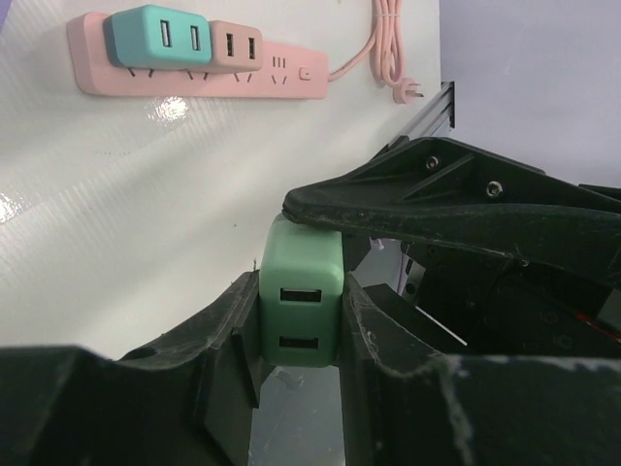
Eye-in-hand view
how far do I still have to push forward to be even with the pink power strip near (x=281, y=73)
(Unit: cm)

23.3

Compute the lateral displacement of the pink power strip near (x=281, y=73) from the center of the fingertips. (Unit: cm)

2.7 left

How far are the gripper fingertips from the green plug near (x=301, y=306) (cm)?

4.6

